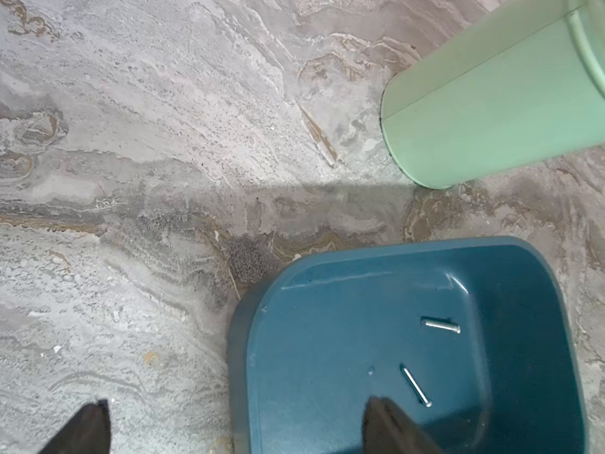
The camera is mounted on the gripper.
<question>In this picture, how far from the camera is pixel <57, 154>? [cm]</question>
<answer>About 18.7 centimeters from the camera.</answer>
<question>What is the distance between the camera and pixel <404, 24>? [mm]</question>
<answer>Its depth is about 342 millimeters.</answer>
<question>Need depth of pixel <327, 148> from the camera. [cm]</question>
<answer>Estimated at 28.3 centimeters.</answer>
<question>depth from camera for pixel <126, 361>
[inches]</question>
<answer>The camera is 7.7 inches from pixel <126, 361>.</answer>
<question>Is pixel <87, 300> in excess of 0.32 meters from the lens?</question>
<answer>no</answer>
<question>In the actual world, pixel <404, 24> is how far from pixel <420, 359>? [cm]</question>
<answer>It's about 27.0 centimeters.</answer>
